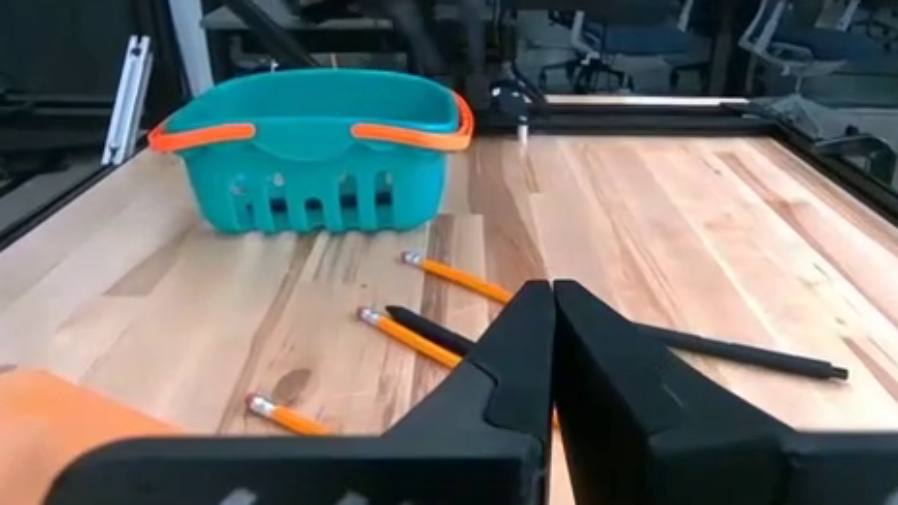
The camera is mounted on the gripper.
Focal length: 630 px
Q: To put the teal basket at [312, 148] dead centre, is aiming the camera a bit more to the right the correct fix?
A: no
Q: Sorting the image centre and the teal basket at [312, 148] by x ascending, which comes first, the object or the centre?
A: the object
